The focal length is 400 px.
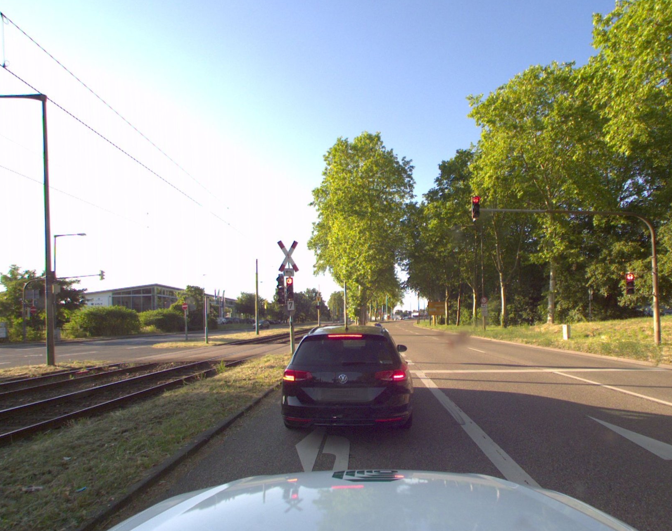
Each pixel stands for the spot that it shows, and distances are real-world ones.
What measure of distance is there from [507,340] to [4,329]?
40703 mm

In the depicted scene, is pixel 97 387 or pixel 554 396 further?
pixel 97 387

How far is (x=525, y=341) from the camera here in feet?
75.1

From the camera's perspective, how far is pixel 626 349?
44.5ft

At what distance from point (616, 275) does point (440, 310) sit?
40.4 metres

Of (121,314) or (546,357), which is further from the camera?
(121,314)

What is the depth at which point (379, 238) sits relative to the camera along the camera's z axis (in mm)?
35508

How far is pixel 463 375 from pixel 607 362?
20.8 ft

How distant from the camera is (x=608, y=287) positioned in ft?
89.1

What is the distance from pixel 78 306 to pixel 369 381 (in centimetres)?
4715

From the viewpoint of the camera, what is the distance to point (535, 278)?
51.2m

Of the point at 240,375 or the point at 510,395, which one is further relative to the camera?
the point at 240,375

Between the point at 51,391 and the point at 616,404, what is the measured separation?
42.3ft

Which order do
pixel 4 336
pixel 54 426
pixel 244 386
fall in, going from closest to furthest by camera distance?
pixel 54 426, pixel 244 386, pixel 4 336

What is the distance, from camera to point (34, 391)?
10089mm

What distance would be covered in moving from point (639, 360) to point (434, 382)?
852 centimetres

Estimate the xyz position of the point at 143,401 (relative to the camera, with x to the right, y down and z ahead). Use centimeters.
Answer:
(-401, 283, 836)

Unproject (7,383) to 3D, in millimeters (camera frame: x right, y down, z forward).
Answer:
(-9448, 3419, 11856)

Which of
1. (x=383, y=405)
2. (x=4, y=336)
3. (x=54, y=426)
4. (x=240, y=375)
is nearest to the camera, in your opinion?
(x=383, y=405)

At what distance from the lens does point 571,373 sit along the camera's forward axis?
1021cm

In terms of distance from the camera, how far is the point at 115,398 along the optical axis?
9.08m

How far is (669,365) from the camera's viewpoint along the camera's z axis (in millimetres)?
11200

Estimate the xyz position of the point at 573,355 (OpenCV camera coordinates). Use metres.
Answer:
(9.92, 3.67, 15.77)
